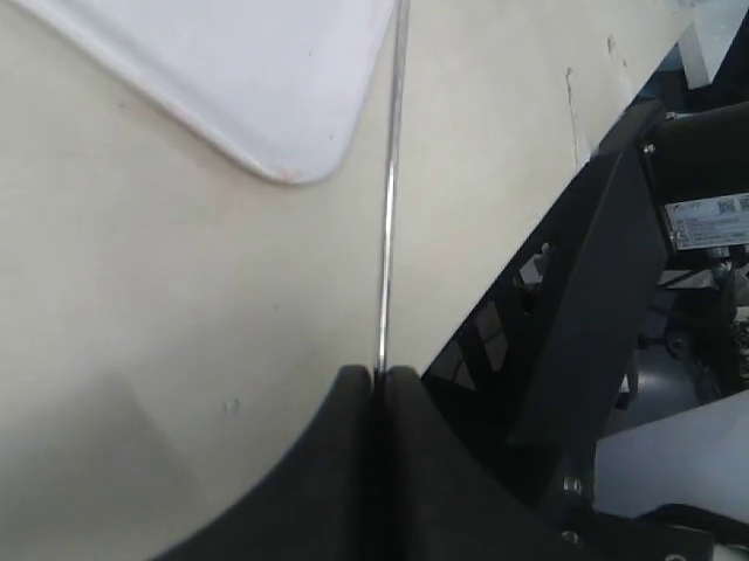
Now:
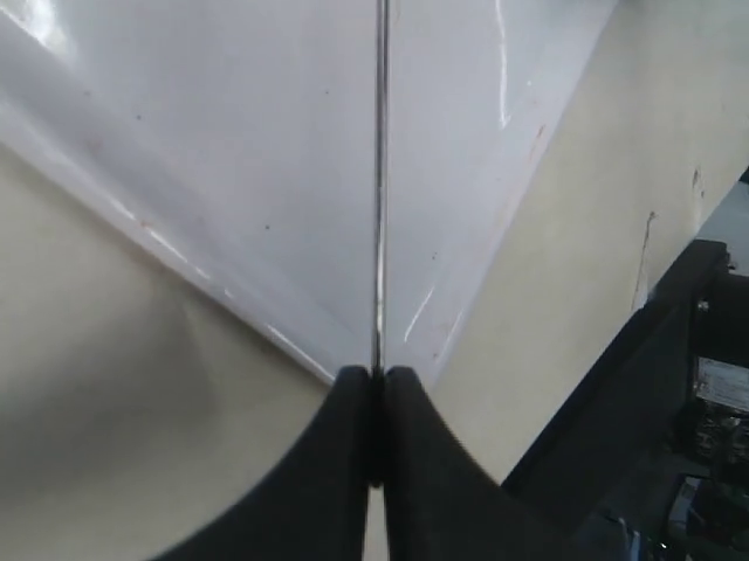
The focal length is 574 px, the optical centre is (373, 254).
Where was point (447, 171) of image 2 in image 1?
out of view
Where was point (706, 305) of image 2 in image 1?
[652, 148]
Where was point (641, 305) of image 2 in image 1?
[586, 159]
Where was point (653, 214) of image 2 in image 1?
[570, 69]
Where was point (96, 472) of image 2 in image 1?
out of view
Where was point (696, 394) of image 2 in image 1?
[677, 246]
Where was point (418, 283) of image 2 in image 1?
[294, 71]
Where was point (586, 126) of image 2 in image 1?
out of view
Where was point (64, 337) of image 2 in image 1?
out of view
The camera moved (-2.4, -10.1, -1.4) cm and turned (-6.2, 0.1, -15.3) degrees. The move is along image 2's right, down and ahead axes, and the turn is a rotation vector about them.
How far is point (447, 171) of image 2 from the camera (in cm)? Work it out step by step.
Same point in image 1: out of view, so can't triangulate
Estimated depth ≈ 21.4 cm
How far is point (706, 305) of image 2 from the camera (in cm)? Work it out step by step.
Same point in image 1: (652, 148)
Lens distortion: small
Corrected for the turn = (652, 148) rotated by (6.2, -0.1, 15.3) degrees = (683, 163)
Parallax in y = 163 − 305 = -142 px
Pixels from centre = 163 − 254 = -91 px
Depth = (focal length × move down − pixels from centre × move ahead) / parallax = (574 × (-10.1) − (-91) × (-1.4)) / (-142) = (-5797.4 − 127.4) / (-142) = -5924.8 / (-142) = 41.7 cm
